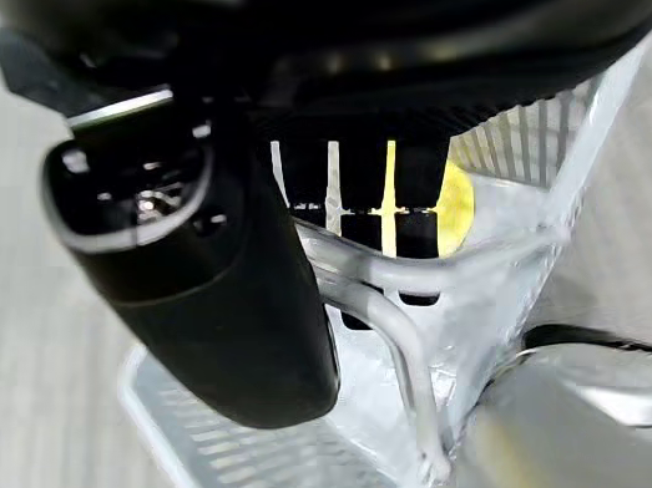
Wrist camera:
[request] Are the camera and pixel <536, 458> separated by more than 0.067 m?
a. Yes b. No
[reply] a.
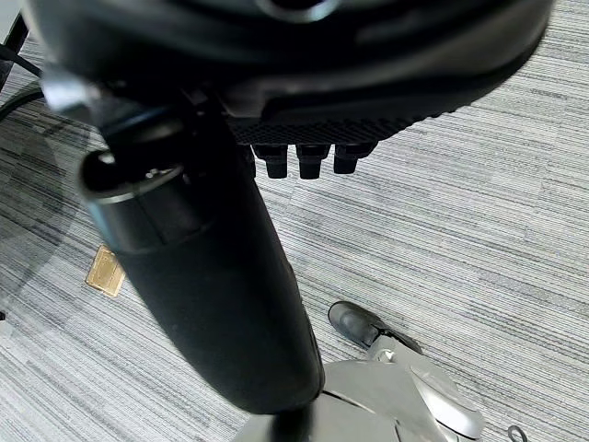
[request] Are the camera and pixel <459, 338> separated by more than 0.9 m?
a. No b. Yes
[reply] a.
